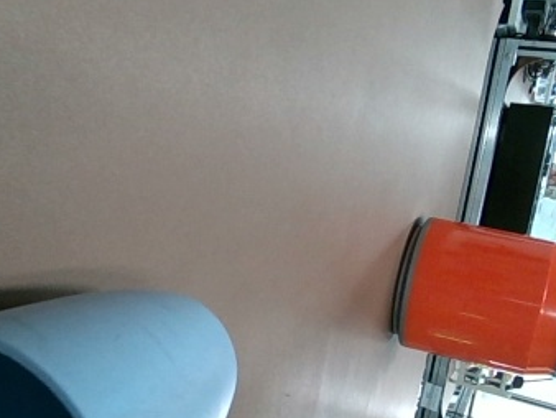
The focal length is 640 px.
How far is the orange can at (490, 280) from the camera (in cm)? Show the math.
True size ≈ 17.0 cm
Edge pixels: (473, 362), (501, 231)
Size in pixels = √((501 - 473)² + (362 - 231)²) = 134 px
Depth = focal length · true size / size in pixels = 640 · 17.0 / 134 = 81.2 cm
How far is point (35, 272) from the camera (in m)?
0.202
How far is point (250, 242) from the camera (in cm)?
35.4
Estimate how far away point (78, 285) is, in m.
0.223
